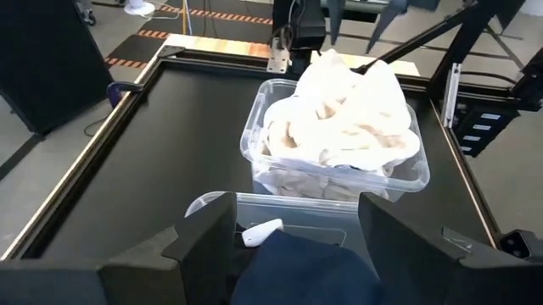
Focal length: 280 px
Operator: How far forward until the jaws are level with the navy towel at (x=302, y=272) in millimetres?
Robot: 142 mm
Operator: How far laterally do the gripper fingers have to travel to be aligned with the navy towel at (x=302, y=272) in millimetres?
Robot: 20 mm to the right
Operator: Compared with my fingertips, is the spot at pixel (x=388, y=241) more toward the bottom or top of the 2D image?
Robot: bottom
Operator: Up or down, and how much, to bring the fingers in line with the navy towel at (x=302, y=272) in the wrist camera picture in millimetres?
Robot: 168 mm down
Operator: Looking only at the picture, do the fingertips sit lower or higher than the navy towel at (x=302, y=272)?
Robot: higher
